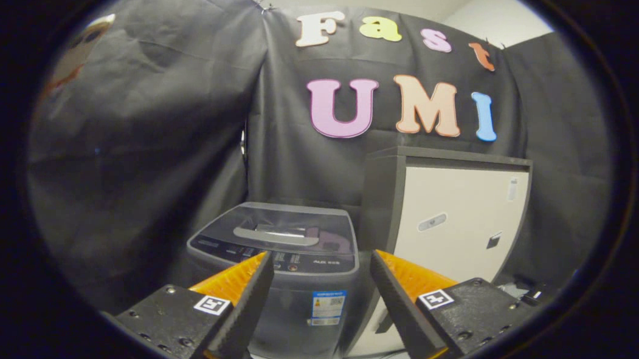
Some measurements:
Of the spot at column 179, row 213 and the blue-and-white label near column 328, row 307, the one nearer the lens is the blue-and-white label near column 328, row 307.
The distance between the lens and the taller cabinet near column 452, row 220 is 0.257 meters.
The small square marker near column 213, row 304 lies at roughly 0.066 meters from the camera.
